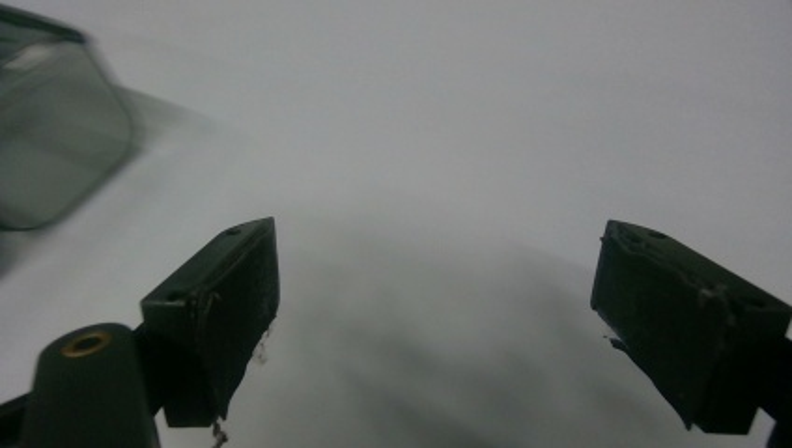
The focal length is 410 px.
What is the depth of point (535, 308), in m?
0.129
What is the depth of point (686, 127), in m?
0.177
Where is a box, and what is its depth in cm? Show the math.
Location: (45, 131)
Edge pixels: (68, 27), (68, 211)
Span in the image = 211 − 27 = 184 px
Real span ≈ 6.5 cm
Depth = focal length × real span ÷ span in the image = 410 × 6.5 ÷ 184 = 14.5 cm
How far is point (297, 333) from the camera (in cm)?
12.6
